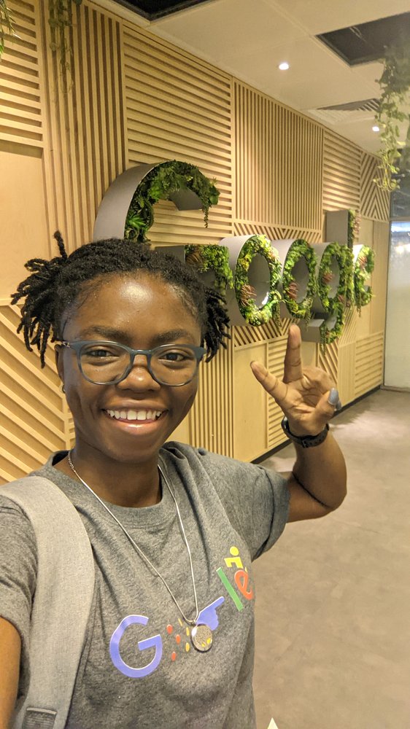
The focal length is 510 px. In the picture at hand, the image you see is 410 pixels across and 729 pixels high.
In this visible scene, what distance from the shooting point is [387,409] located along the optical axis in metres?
6.88

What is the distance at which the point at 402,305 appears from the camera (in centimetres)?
786

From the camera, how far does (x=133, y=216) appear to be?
281cm

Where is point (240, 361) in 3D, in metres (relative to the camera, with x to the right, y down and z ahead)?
(0.31, -0.02, 4.48)

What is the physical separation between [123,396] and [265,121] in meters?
4.23

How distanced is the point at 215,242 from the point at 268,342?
127 centimetres

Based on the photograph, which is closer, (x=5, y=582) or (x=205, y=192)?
(x=5, y=582)

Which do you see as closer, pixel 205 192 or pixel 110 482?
pixel 110 482

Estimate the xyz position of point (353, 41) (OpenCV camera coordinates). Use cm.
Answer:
(104, -226, 356)

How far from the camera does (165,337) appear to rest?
1.01 metres

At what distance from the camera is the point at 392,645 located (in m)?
2.57

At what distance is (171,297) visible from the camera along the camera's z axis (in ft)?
3.43

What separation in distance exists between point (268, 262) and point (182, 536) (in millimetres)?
3345

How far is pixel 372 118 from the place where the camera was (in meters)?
5.22

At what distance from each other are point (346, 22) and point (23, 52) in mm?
1972

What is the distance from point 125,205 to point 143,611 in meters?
2.34

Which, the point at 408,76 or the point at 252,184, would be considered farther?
the point at 252,184

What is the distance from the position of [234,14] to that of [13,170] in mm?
1660

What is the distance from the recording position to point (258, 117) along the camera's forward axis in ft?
14.4

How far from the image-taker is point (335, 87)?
4.26m

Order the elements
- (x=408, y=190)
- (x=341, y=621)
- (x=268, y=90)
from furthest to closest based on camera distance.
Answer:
(x=408, y=190)
(x=268, y=90)
(x=341, y=621)

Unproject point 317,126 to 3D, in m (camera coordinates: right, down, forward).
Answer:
(1.20, -2.54, 5.40)

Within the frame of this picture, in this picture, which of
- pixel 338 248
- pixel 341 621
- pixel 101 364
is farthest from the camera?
pixel 338 248
